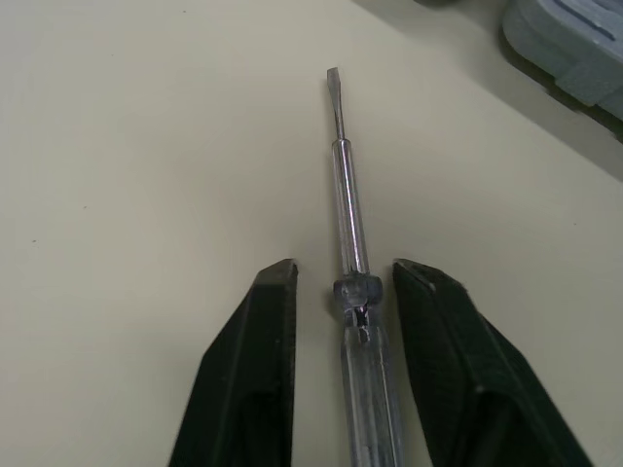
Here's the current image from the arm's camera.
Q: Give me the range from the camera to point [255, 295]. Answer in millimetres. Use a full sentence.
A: Along the camera's viewing axis, point [255, 295] is 78mm out.
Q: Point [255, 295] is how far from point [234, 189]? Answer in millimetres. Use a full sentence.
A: Point [234, 189] and point [255, 295] are 38mm apart.
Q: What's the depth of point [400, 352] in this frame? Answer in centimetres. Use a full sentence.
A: Point [400, 352] appears at a camera distance of 9.5cm.
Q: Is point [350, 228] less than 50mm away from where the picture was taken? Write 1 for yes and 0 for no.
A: 0
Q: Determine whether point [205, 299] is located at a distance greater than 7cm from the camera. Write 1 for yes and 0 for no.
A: 1
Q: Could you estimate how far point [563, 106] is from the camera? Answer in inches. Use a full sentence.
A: The distance between the lens and point [563, 106] is 4.5in.
